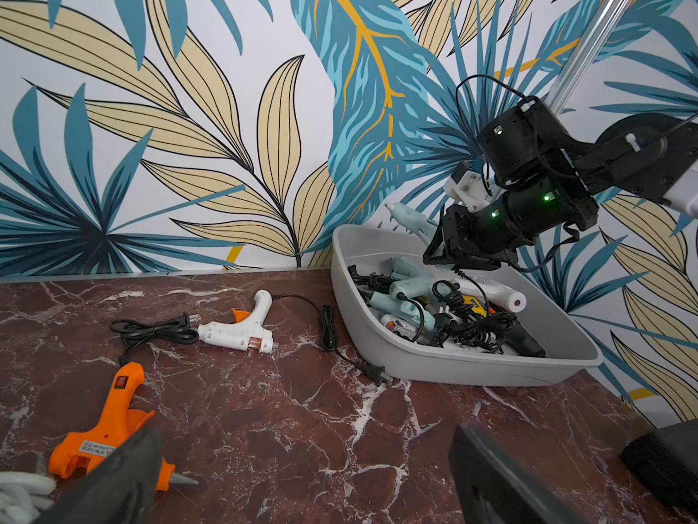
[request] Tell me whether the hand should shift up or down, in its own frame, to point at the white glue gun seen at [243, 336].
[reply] Down.
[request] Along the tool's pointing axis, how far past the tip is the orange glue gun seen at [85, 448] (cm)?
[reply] 11.4 cm.
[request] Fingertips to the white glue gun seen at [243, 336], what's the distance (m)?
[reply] 0.343 m.
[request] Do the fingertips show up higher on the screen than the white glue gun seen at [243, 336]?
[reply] No.
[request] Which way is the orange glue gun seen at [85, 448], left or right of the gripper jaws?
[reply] Left.
